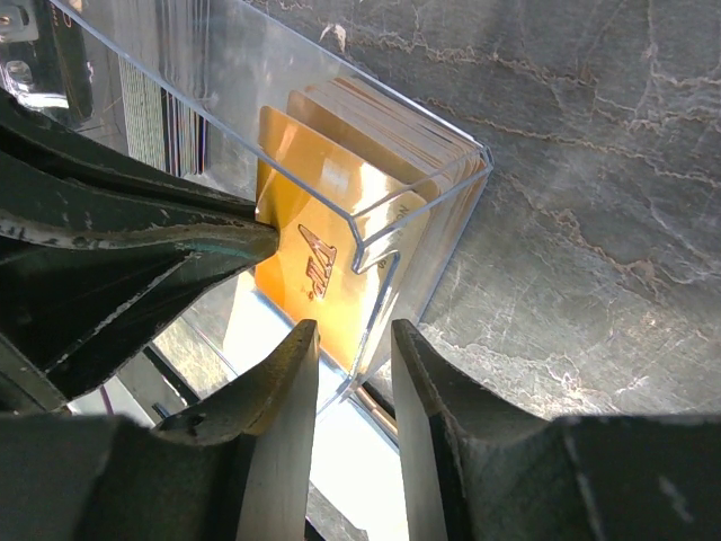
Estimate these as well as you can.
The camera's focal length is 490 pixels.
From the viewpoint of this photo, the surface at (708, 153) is 11 centimeters away.
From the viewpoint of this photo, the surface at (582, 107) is 12 centimeters away.
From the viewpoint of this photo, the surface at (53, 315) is 12 centimeters away.
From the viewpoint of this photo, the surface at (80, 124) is 31 centimeters away.
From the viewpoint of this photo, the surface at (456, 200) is 14 centimeters away.
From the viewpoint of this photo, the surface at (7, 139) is 9 centimeters away.
